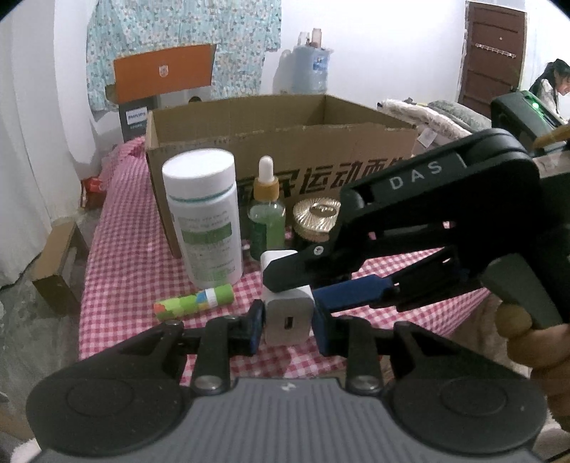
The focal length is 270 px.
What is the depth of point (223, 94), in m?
1.641
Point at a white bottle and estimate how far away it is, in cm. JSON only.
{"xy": [200, 188], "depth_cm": 16.2}
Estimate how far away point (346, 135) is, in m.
0.250
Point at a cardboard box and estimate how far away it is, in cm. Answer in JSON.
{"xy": [323, 142], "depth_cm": 24.4}
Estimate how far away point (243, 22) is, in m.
1.346
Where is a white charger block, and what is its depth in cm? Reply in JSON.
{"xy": [289, 309], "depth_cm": 14.0}
